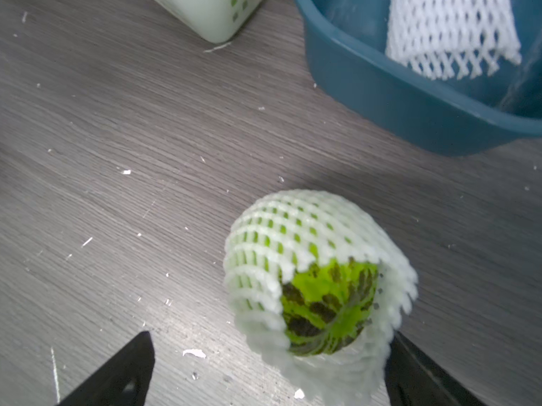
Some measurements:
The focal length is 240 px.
Determine if the blue tub at (540,91) is positioned left of the end effector. Return a boolean.
False
After a 2 in push forward along its pointing axis, is the end effector still shy of the blue tub at (540,91)? Return a boolean.
True
My camera shows the blue tub at (540,91); should I move up or down in this frame to point straight at it?
In the wrist camera image, pointing straight at the blue tub at (540,91) requires the gripper to move up.
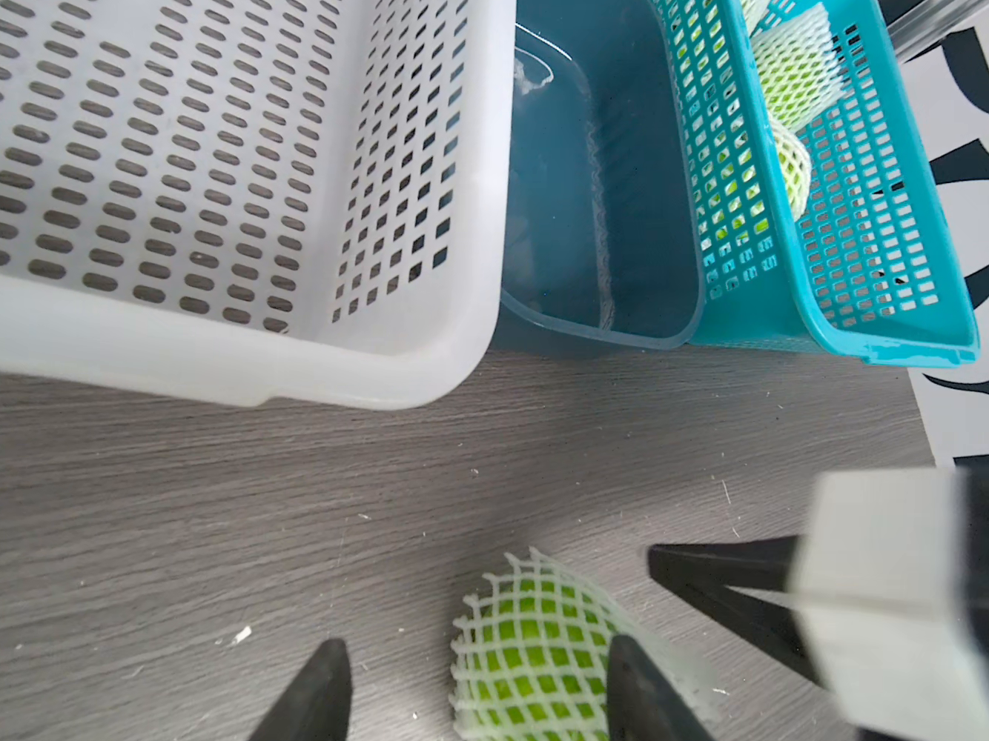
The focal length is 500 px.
Determine if the white basket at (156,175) is positioned left of the end effector. Return a boolean.
True
After a 10 in push forward along its pointing axis, is the end effector still shy of the white basket? Return a boolean.
False
My camera shows the white basket; should I move up or down in this frame to point straight at it?
In the wrist camera image, pointing straight at the white basket requires the gripper to move up.
